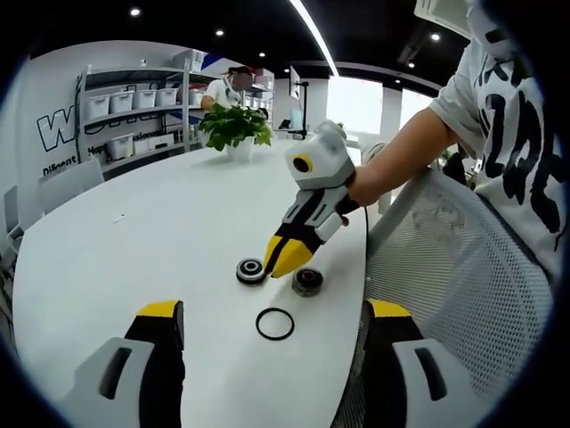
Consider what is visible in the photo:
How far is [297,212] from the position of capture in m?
0.246

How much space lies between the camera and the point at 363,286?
25.2 centimetres

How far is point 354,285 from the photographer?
253mm

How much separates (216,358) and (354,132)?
220.57 inches

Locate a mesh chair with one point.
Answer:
(445,250)

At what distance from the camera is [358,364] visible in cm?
15.1

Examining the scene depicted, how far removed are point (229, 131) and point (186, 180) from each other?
12.83 inches

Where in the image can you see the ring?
[273,323]

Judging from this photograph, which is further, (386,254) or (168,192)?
(168,192)

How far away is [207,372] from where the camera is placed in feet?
0.442

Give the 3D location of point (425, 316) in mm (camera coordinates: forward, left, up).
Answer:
(144, -161, -111)

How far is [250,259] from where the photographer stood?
268 mm

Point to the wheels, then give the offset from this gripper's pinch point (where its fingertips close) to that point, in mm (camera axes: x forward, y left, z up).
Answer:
[249, 270], offset (133, 47, -13)

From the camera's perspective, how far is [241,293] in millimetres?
236

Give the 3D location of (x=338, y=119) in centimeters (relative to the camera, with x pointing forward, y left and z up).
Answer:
(466.6, -161.8, 278.9)

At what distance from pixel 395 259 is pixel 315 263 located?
0.445ft

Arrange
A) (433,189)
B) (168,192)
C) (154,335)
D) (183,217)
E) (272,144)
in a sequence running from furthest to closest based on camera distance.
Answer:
(272,144) > (168,192) > (183,217) > (433,189) > (154,335)

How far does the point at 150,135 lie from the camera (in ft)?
7.080

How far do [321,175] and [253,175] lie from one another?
0.507m

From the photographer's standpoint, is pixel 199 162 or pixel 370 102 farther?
pixel 370 102
